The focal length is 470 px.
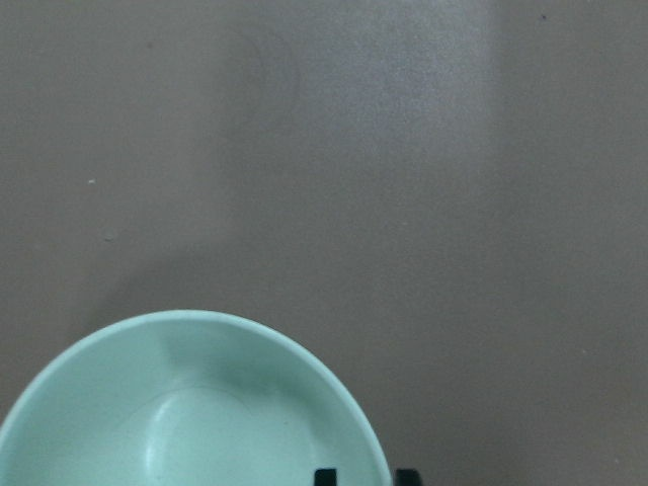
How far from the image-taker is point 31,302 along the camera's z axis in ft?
0.705

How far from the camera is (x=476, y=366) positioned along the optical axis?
198 millimetres

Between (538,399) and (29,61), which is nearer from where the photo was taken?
(538,399)

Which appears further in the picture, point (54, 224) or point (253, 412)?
point (54, 224)

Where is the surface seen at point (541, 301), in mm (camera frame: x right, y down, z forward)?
(92, 25, 199)

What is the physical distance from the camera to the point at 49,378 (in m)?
0.173

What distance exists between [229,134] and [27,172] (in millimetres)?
99

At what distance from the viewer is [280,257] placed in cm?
20.9

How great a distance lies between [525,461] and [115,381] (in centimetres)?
17.0

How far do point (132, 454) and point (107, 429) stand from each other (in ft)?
0.050

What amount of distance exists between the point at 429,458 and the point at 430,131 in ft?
0.463

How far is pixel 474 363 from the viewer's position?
0.652 ft

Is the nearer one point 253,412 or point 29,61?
point 253,412

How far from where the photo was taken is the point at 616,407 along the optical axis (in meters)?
0.193

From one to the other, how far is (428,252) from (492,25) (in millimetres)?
109

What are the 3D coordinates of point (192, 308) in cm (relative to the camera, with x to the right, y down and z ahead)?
(-5.9, 3.0, 21.0)

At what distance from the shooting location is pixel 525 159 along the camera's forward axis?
8.12 inches

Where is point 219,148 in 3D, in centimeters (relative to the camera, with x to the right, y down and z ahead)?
(-4.9, -4.3, 21.7)

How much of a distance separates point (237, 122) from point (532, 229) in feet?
0.461

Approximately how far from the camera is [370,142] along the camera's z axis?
0.696 feet

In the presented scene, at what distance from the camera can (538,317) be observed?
199 mm
